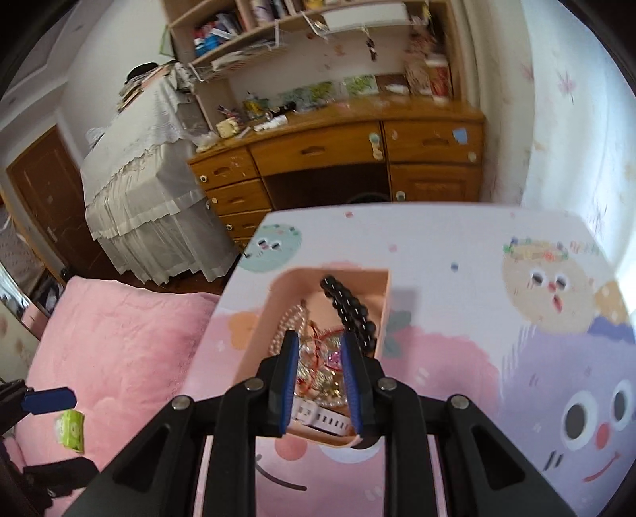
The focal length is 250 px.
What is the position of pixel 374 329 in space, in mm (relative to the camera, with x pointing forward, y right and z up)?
(197, 46, -47)

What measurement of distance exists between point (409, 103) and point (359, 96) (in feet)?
1.274

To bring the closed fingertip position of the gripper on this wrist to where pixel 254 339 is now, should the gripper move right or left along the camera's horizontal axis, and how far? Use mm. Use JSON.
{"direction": "left", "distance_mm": 68}

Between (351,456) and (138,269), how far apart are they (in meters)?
1.979

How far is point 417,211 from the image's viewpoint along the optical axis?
0.366m

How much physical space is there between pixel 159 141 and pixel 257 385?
49.43 inches

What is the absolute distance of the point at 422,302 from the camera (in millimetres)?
260

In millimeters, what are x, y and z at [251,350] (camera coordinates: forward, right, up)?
(232, -68, -77)

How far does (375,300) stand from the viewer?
27.5 cm

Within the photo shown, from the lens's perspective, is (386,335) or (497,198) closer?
(386,335)

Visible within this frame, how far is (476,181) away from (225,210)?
107.1cm

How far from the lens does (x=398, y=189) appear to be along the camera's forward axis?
791 millimetres

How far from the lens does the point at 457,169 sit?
660 mm

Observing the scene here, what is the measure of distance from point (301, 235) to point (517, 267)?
335 mm

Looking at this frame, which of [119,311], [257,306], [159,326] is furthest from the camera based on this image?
[119,311]

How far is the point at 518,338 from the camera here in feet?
0.628

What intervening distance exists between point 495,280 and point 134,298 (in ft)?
3.054

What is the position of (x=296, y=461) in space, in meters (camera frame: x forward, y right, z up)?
(0.180, -0.021, -0.177)

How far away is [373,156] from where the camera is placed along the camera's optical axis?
723mm

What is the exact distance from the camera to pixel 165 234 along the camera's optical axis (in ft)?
3.915

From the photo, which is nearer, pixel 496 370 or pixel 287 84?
pixel 496 370

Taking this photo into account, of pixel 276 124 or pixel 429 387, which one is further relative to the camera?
pixel 276 124

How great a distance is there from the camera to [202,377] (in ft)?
0.870

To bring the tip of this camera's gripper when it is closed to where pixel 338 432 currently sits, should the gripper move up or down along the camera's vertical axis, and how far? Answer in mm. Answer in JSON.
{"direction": "down", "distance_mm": 83}

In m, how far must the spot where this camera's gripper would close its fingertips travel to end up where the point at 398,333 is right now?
0.144

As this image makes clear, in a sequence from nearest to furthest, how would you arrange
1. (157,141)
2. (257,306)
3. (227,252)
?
(257,306) → (157,141) → (227,252)

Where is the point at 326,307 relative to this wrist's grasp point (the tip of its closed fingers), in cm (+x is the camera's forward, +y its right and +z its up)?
(15.9, 0.7, -0.4)
